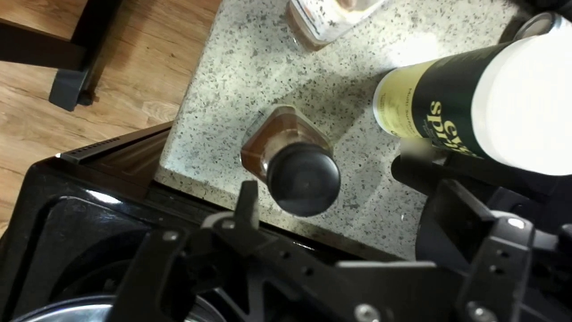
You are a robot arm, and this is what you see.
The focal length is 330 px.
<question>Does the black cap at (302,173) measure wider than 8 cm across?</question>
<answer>no</answer>
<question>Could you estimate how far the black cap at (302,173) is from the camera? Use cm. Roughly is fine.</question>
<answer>17</answer>
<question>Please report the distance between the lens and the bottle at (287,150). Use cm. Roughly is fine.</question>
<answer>18</answer>
